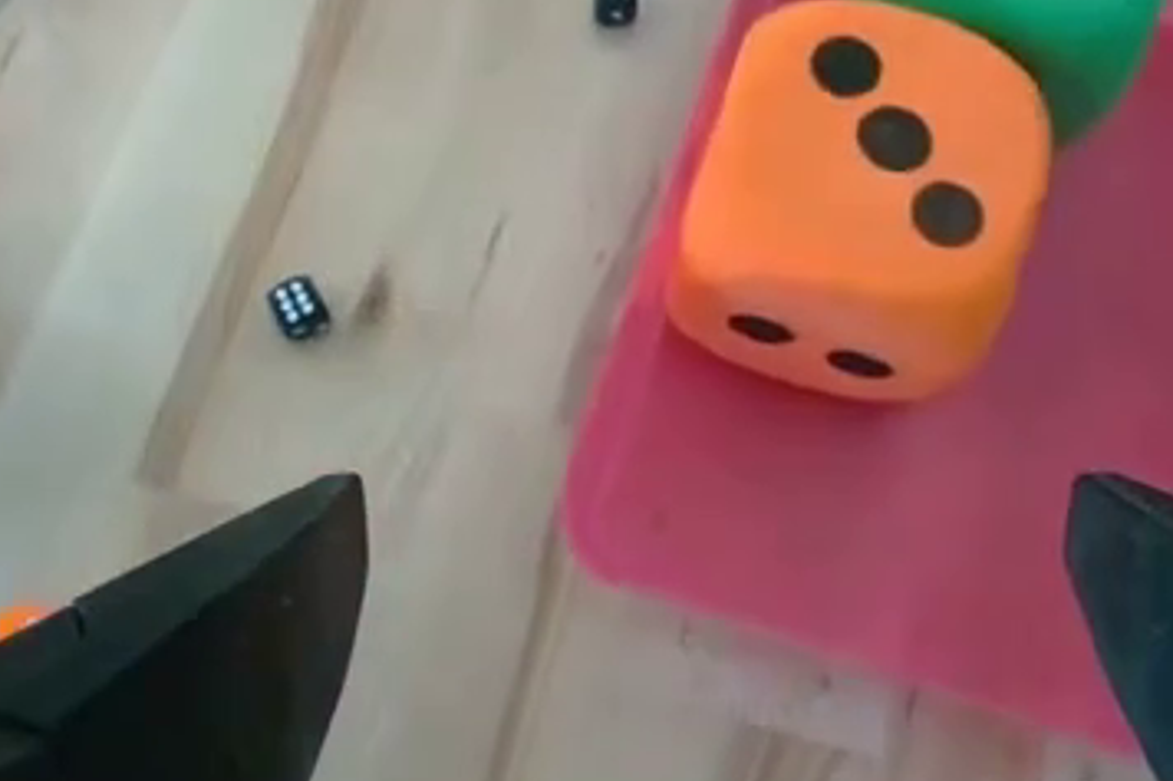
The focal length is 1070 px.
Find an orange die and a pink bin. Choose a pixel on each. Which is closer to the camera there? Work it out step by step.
Orange die: at (871, 179), depth ≈ 24.8 cm
Pink bin: at (841, 525), depth ≈ 30.5 cm
Depths: 24.8 < 30.5
Answer: orange die
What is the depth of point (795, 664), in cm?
29.2
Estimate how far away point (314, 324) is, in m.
0.302
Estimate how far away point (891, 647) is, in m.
0.295
